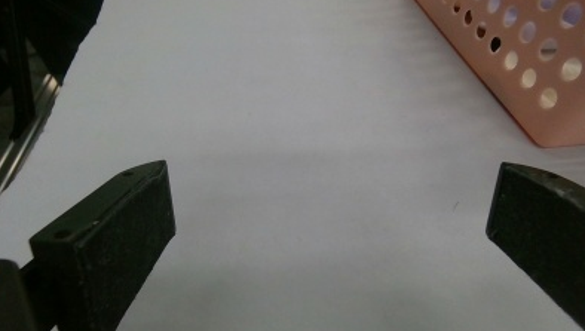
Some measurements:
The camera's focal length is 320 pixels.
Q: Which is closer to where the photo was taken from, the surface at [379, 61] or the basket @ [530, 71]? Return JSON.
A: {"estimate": "basket @ [530, 71]"}
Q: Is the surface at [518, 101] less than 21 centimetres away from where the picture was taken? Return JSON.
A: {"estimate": true}
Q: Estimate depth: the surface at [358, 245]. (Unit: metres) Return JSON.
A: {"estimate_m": 0.125}
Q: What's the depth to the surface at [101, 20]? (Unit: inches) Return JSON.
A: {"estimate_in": 8.8}
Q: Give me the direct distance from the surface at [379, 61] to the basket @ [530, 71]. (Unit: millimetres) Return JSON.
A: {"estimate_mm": 80}
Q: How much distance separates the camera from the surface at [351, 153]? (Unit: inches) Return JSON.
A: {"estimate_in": 6.1}
